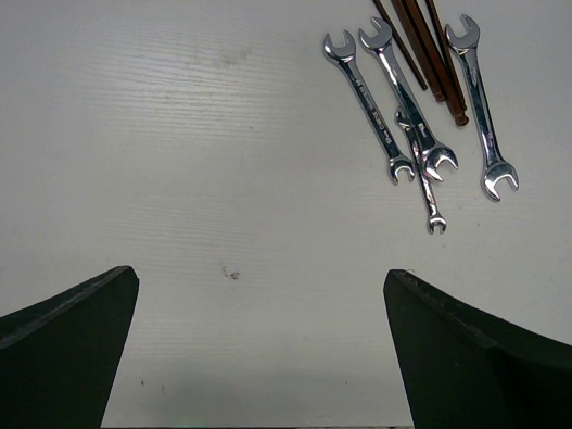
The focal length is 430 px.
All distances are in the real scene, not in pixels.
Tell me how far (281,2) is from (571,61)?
28.0cm

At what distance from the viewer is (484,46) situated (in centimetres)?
39.8

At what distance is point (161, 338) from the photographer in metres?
0.358

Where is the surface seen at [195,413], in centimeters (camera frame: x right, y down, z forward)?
(-7.9, 17.4, 36.2)

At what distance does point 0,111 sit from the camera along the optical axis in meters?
0.342

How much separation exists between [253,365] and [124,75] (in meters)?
0.272

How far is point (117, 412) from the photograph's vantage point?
1.159 feet

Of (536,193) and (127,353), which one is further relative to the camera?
(536,193)

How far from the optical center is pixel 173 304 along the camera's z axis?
0.360m

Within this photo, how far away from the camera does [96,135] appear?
35.2 cm

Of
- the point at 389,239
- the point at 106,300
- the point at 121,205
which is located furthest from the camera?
the point at 389,239

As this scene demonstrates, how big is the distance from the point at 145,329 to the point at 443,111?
328mm

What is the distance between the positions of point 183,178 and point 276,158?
0.267 ft

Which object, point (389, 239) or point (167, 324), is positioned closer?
point (167, 324)

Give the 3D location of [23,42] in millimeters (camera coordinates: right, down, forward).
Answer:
(-216, -141, 344)

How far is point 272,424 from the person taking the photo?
37.1cm

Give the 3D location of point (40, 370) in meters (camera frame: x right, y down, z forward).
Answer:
(-0.053, 0.034, 0.088)

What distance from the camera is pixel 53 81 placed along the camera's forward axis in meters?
0.347

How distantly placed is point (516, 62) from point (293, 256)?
0.905ft

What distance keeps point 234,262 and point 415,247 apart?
164 mm

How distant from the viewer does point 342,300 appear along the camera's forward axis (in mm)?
380

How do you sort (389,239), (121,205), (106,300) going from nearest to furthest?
(106,300)
(121,205)
(389,239)

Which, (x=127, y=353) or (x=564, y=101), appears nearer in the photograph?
(x=127, y=353)
